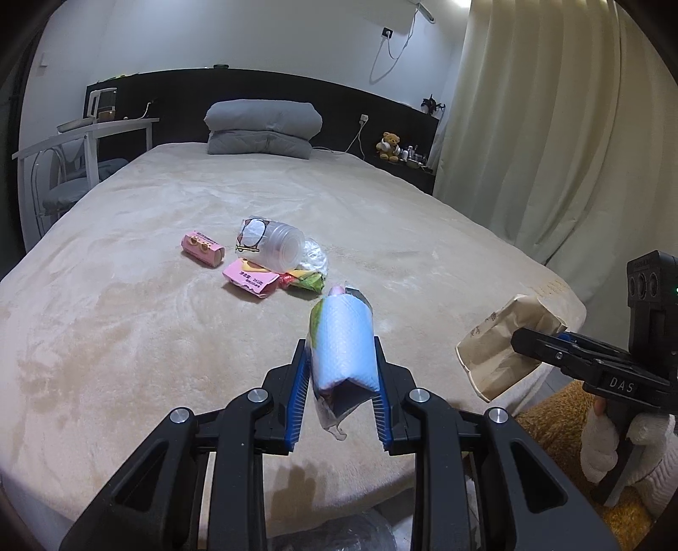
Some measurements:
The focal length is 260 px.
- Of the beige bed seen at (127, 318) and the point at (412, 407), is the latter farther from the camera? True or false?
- false
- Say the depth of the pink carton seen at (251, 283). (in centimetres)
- 29.4 cm
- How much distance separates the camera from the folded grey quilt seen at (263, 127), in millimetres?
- 1231 mm
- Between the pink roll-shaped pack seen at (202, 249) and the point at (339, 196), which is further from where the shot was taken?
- the point at (339, 196)
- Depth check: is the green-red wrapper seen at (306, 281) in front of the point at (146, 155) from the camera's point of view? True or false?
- true
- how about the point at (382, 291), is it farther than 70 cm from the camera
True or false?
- false
